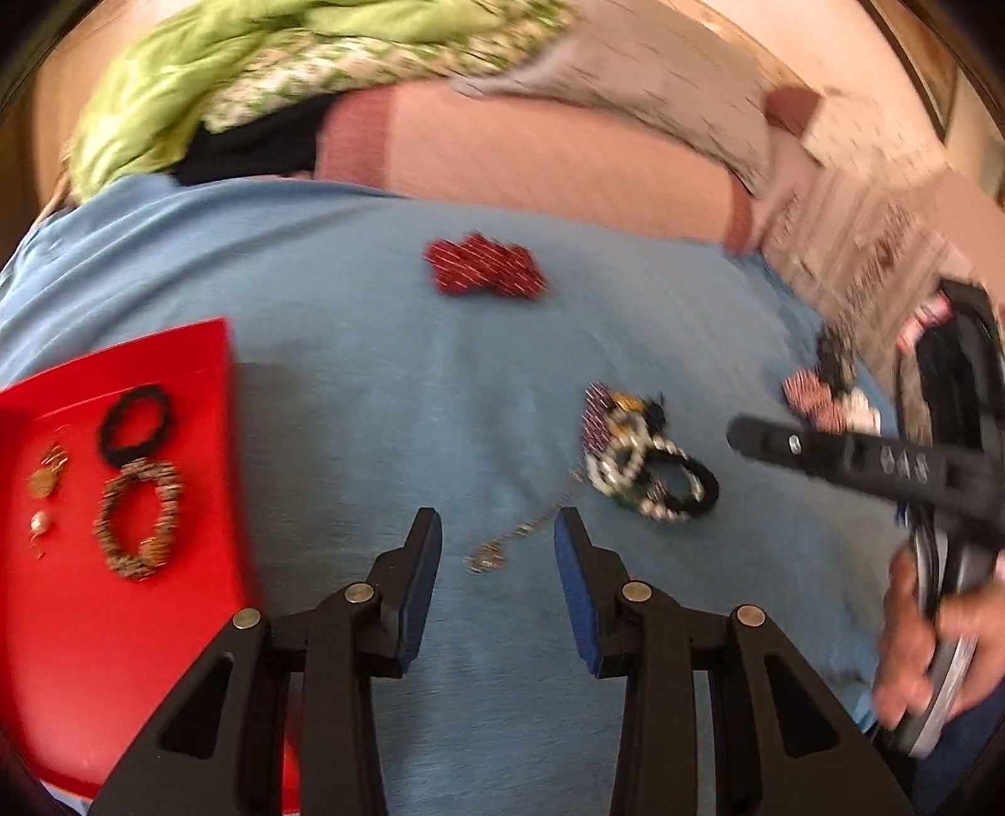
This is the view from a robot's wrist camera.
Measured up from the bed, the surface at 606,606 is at 9.0 centimetres.
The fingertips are 4.6 centimetres off the bed.
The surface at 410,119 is 10.2 centimetres above the bed.
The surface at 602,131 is 14.1 centimetres above the bed.
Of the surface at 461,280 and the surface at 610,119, the surface at 461,280 is lower.
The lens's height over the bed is 16.4 centimetres.
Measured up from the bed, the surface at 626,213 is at 2.0 centimetres.
